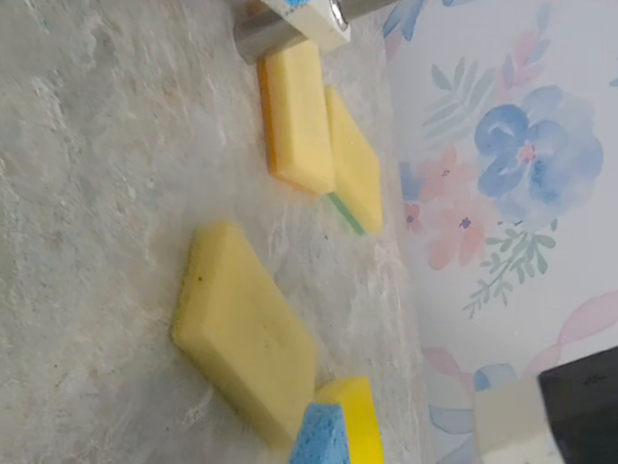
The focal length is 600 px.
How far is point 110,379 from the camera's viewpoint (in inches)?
9.10

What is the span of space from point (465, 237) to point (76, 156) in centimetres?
62.1

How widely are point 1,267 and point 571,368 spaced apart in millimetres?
181

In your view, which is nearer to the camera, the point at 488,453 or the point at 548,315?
the point at 488,453

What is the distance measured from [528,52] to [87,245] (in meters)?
0.70

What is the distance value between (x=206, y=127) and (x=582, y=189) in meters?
0.55

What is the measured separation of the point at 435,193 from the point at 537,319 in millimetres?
196

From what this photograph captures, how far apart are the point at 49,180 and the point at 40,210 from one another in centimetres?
1.4

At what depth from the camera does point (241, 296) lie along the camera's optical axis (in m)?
0.30

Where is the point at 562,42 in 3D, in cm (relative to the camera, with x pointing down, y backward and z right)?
(-19.5, -79.7, 29.1)

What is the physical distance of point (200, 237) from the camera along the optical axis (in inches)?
12.06

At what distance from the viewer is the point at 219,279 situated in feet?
0.94

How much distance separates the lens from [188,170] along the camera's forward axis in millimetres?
321

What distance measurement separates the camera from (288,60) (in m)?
0.43

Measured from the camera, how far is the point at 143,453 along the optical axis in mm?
238

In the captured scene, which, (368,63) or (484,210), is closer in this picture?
(368,63)

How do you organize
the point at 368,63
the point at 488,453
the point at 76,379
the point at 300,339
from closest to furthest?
1. the point at 488,453
2. the point at 76,379
3. the point at 300,339
4. the point at 368,63

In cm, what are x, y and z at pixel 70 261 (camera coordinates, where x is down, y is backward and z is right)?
(1.1, -22.7, -9.3)

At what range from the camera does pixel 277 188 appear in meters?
0.42

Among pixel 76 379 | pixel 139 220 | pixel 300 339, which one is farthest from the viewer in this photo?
pixel 300 339

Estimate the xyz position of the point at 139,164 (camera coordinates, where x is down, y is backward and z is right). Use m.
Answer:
(-0.027, -0.283, -0.080)

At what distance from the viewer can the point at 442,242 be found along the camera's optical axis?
0.81 metres

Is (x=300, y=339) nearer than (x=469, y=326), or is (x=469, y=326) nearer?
(x=300, y=339)
